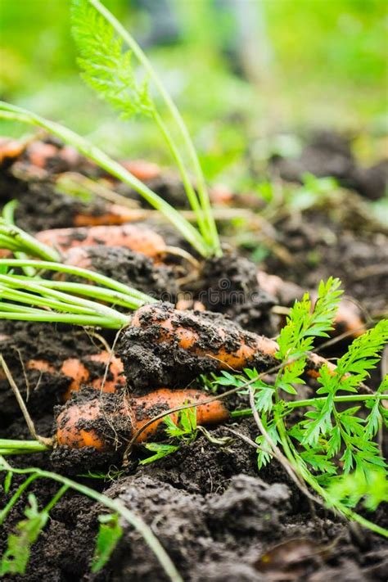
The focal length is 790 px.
Side to side, the width of the muddy carrot at [194, 347] is about 51 mm.
The longest side of the carrot leaf at [106, 540] is approximately 36 mm.
The actual distance between the muddy carrot at [194, 347] and the carrot leaf at [106, 540] is close to 162 mm.
In this image, the depth of the carrot leaf at [106, 540] is roughly 466 mm.
